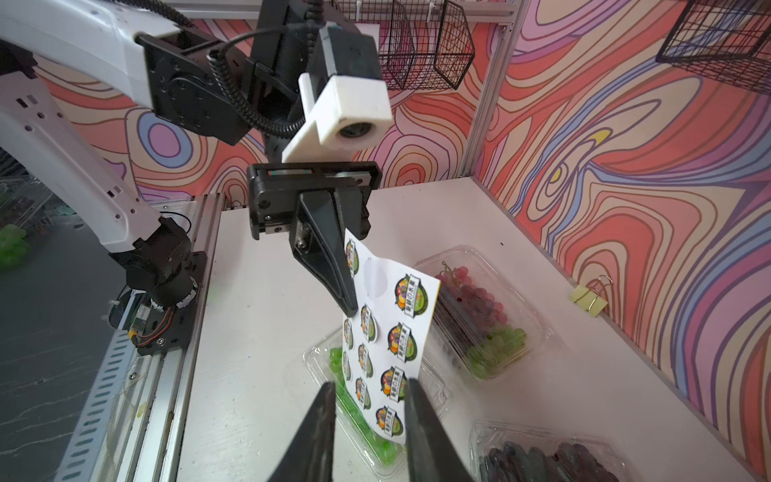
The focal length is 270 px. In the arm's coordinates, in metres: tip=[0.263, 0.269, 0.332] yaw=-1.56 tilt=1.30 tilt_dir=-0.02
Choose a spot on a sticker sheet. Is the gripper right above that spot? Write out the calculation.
Sticker sheet: at (392, 334)
Where the gripper would land: below the image
Offset right in the image ≈ 0.014 m
Offset up in the image ≈ 0.046 m
Image right, in the arm's axes = (cos(yaw), sin(yaw)) = (cos(-1.56), sin(-1.56)) = (0.011, -1.000)
Image up, in the arm's axes = (-sin(yaw), cos(yaw)) = (1.000, 0.011)
Move = offset right × image right + offset up × image up = 0.014 × (0.011, -1.000) + 0.046 × (1.000, 0.011) = (0.046, -0.013) m
Goal = tip + move = (0.263, 0.269) + (0.046, -0.013) = (0.309, 0.256) m
Distance to move = √(0.046² + (-0.013)²) = 0.048 m
Lined up (within 0.02 m)? 0.048 ≥ 0.02, so no
